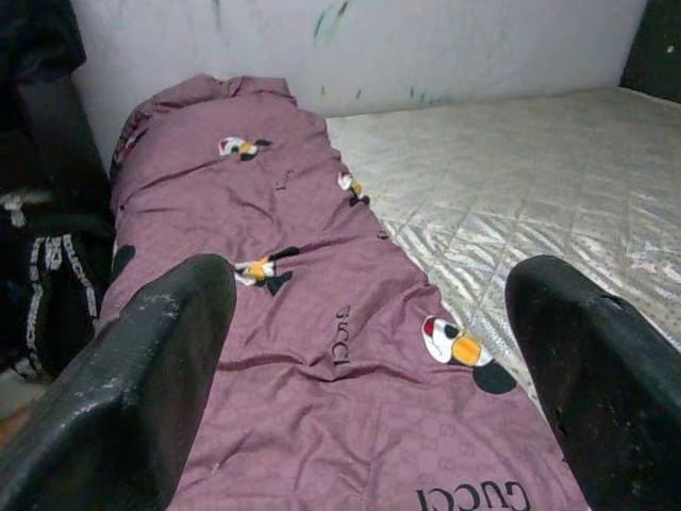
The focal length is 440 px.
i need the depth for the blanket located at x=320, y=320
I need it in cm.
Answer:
56.5
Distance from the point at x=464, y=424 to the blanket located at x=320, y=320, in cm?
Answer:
21.8
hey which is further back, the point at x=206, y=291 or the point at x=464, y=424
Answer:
point at x=464, y=424
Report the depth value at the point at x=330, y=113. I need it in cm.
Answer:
133.2
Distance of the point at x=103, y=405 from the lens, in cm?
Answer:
5.5
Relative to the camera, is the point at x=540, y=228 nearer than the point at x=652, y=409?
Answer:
No
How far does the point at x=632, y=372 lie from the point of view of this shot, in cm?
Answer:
6.0
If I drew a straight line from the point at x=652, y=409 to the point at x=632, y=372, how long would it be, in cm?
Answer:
0.5
